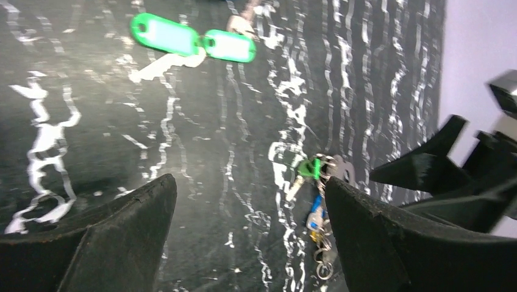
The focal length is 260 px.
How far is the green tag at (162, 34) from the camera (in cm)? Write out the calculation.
Actual size ~ 4.8 cm
Edge pixels: (131, 24), (197, 46)
Apparent size = sqrt((197 - 131)**2 + (46 - 24)**2) = 70 px
Depth = focal length * actual size / apparent size = 260 * 4.8 / 70 = 17.8 cm
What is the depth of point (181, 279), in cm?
21.9
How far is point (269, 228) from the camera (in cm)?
28.0
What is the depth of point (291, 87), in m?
0.28
